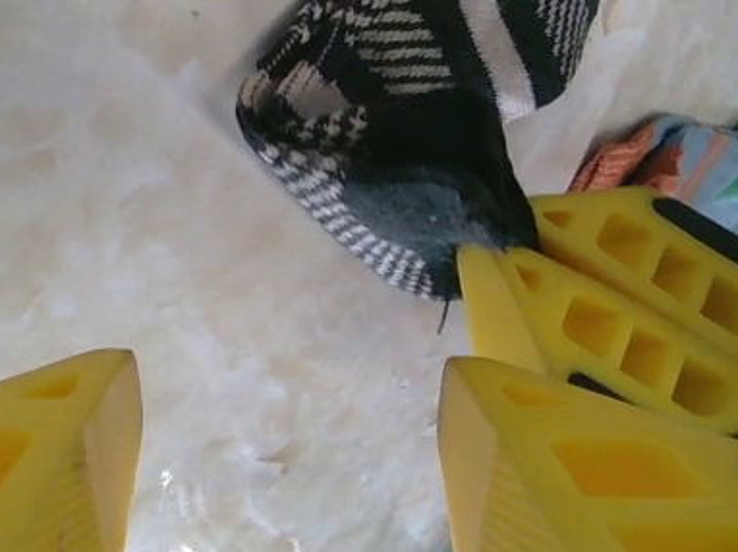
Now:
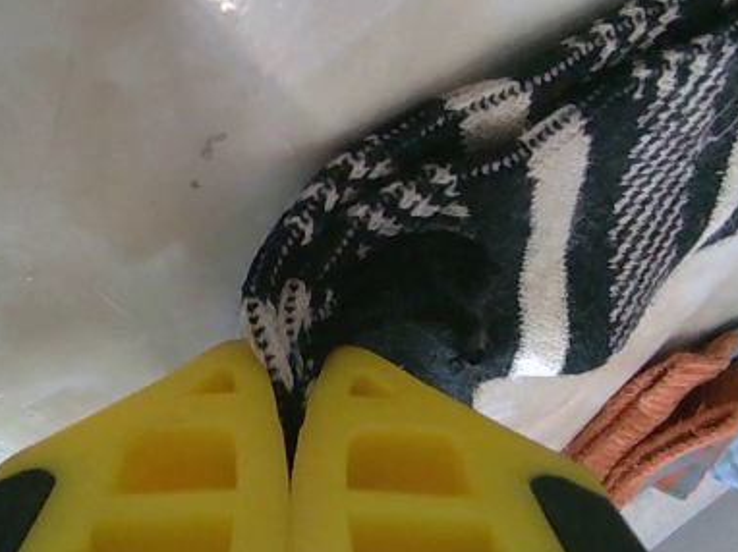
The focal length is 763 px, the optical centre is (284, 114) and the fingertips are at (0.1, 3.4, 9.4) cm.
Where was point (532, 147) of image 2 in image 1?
out of view
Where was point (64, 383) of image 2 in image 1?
[142, 178]
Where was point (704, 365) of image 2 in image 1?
[626, 150]
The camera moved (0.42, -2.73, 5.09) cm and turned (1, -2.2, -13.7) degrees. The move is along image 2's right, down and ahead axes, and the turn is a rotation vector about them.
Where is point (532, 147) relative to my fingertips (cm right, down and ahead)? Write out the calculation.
Match in image 1: out of view, so can't triangulate
Depth ≈ 10.3 cm
Right of the camera = (x - centre x) × depth / focal length = (532 - 284) × 10.3 / 763 = 3.3 cm
Down from the camera = (y - centre y) × depth / focal length = (147 - 114) × 10.3 / 763 = 0.4 cm
Offset = (right, down, depth) - fingertips = (3.3, 0.4, 10.3) - (0.1, 3.4, 9.4) = (3.2, -3.0, 0.9) cm
If I closed now, would that point be between the fingertips? no
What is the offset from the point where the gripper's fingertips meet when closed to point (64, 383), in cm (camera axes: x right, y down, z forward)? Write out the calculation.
Match in image 1: (142, 178)
Lens distortion: small
Without the rotation = (142, 178) rotated by (-1, 2.2, 13.7) degrees = (159, 159)
Disparity in y = 159 - 383 = -224 px
Pixels from centre = 159 - 114 = 45 px
Depth = (focal length × move down - pixels from centre × move ahead) / disparity = (763 × (-2.73) - 45 × 5.09) / (-224) = (-2082.99 - 229.05) / (-224) = -2312.04 / (-224) = 10.3 cm
Right of the camera = (x - centre x) × depth / focal length = (64 - 284) × 10.3 / 763 = -3.0 cm
Down from the camera = (y - centre y) × depth / focal length = (383 - 114) × 10.3 / 763 = 3.6 cm
Offset = (right, down, depth) - fingertips = (-3.0, 3.6, 10.3) - (0.1, 3.4, 9.4) = (-3.1, 0.2, 0.9) cm
If I closed now, would that point be between the fingertips? maybe
